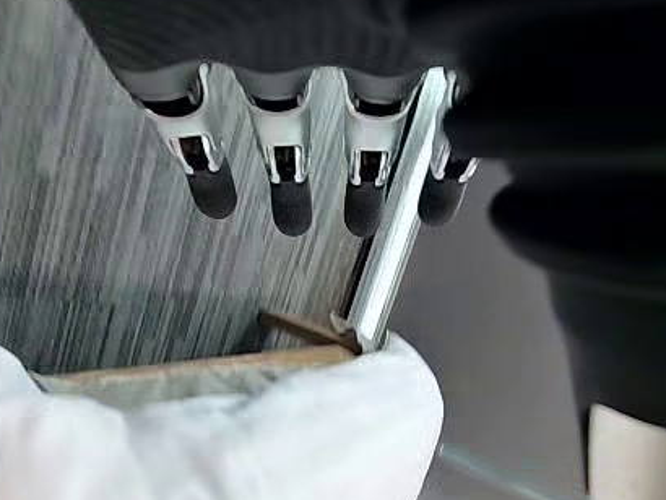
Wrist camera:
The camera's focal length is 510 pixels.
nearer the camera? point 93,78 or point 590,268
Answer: Point 590,268
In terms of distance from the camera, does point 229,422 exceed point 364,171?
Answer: Yep
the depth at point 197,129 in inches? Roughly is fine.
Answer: Around 5 in
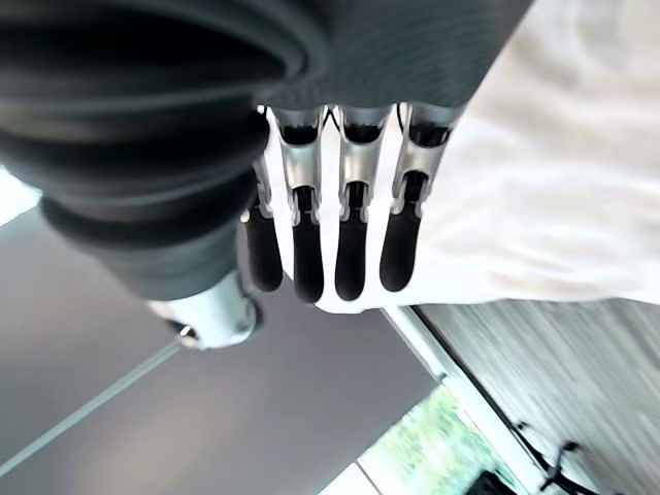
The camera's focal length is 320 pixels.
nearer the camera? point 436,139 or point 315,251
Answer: Point 436,139
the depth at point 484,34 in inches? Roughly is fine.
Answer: Around 3 in
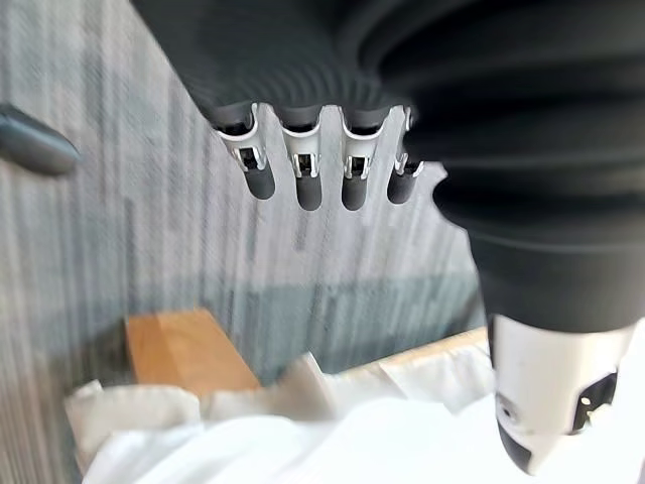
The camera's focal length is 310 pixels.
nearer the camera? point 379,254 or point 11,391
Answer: Point 11,391
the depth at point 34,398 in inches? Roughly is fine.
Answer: Around 21 in
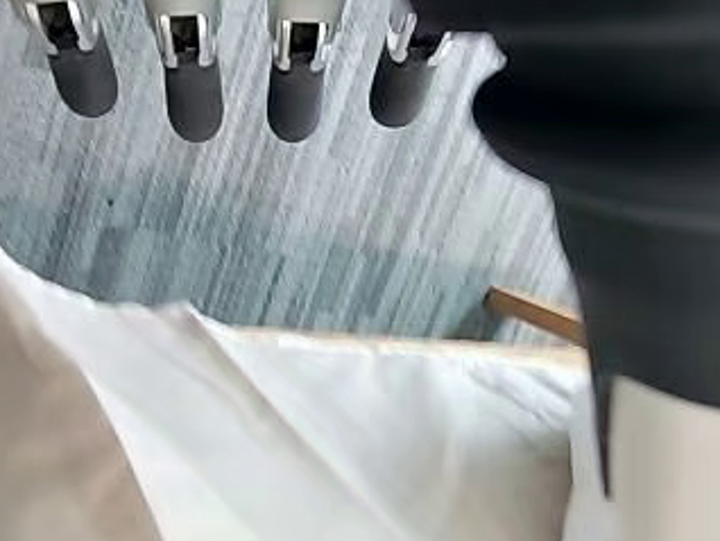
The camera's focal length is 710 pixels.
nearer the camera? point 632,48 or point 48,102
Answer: Point 632,48
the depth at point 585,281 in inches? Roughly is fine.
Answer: Around 3 in
